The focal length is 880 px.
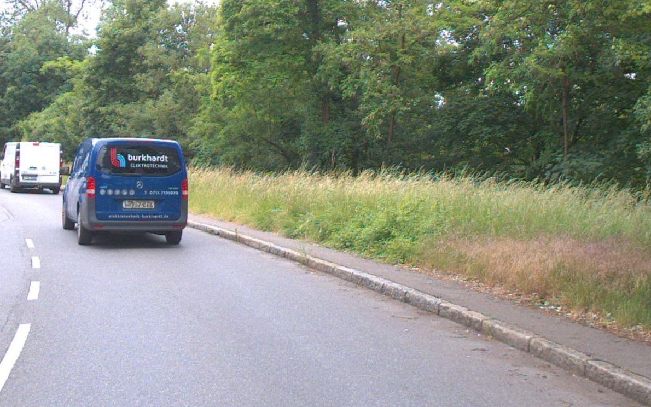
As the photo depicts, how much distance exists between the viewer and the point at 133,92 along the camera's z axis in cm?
4652

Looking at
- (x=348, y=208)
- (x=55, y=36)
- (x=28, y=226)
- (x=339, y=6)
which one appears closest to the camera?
(x=348, y=208)

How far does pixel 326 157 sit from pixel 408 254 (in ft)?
59.5

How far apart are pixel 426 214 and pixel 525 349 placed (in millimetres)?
7091

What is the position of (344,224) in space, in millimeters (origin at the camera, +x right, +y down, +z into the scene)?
(344, 344, 15867)

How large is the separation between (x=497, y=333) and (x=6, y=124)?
7367 cm

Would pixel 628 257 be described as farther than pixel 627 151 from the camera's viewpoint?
No

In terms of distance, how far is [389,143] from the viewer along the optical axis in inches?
1219

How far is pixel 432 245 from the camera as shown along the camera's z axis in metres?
12.9

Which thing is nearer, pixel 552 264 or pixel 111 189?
pixel 552 264

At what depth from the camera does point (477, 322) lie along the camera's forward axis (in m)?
8.48

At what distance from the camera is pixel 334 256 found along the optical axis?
13995mm

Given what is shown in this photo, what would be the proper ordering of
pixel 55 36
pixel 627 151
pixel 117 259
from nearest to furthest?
pixel 117 259
pixel 627 151
pixel 55 36

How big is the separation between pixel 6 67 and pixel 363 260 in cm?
7099

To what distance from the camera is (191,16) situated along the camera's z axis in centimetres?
4380

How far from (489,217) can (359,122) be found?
1752 centimetres

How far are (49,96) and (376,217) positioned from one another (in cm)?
6440

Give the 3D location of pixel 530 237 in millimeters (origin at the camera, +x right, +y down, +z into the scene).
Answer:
(2510, 391, 11004)

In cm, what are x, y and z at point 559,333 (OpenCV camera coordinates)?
(201, 106, 778)

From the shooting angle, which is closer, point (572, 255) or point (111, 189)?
point (572, 255)

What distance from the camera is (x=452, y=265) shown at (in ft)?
40.2

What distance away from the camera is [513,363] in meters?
7.10

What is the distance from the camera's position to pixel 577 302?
936 centimetres
